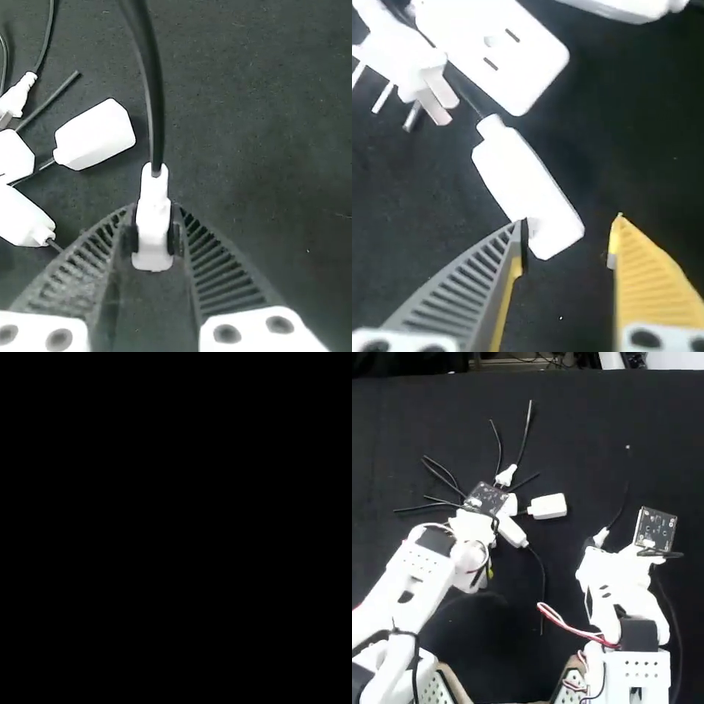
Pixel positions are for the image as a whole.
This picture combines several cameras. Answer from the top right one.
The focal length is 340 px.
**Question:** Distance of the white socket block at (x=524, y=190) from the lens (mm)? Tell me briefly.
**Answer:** From the lens, the white socket block at (x=524, y=190) is about 122 mm away.

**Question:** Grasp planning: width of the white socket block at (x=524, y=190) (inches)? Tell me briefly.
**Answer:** The estimated width of the white socket block at (x=524, y=190) is 1 in.

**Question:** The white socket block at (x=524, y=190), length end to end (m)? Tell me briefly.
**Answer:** The longest side of the white socket block at (x=524, y=190) is approximately 0.06 m.

